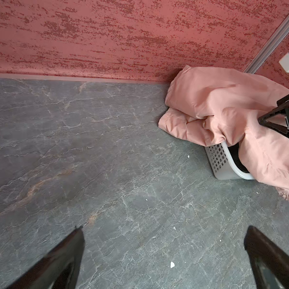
The white perforated basket located at (221,160) on the left side of the tool? Return a boolean. -> false
